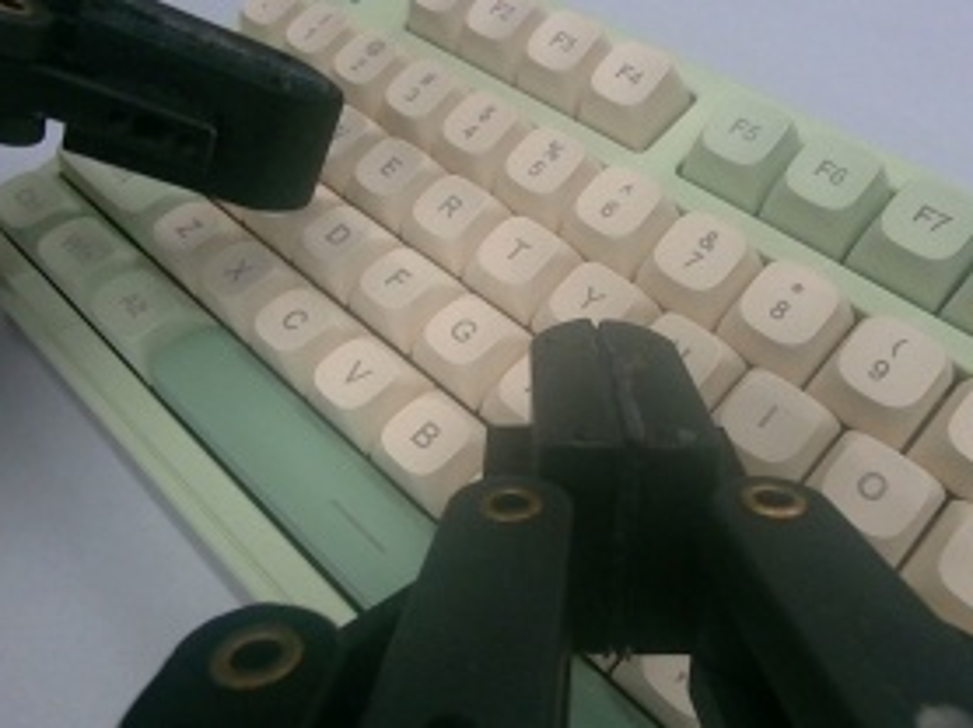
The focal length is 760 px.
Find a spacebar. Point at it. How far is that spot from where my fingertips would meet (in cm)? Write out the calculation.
Where the fingertips would meet: pixel (601, 436), depth: about 11.2 cm
Spacebar: pixel (344, 512), depth: about 12.5 cm
Ahead = object depth - fingertip depth = 12.5 - 11.2 = 1.3 cm
Right of the fingertips: about -4.1 cm
Down from the fingertips: about 1.3 cm
Straight-line distance = sqrt(ahead^2 + right^2 + down^2) = sqrt(1.3^2 + (-4.1)^2 + 1.3^2) = 4.5 cm
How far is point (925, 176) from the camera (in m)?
0.135
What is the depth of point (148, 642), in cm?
14.6
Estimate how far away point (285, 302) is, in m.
0.146
